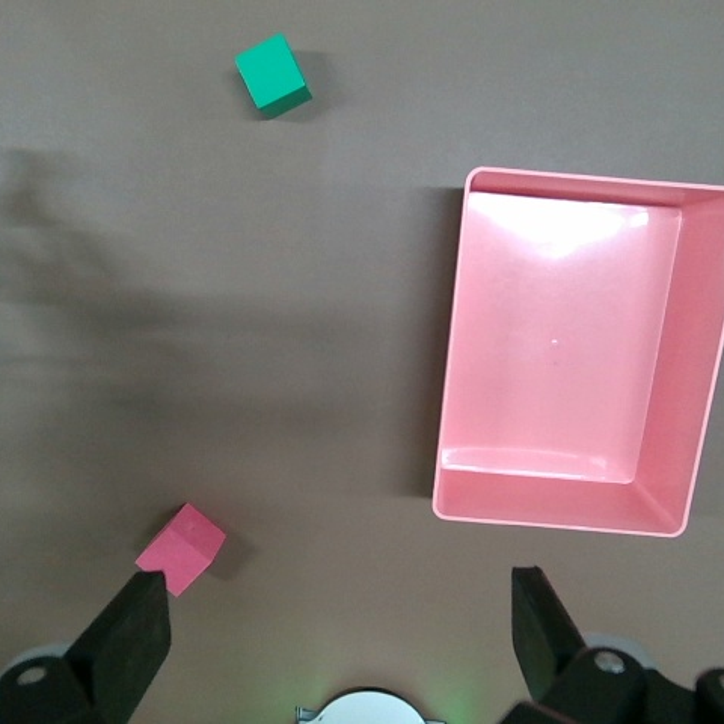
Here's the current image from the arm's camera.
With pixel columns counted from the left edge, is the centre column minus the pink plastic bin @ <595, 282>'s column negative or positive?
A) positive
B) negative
B) negative
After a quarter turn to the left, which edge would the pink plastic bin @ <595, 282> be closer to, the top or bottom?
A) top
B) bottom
A) top
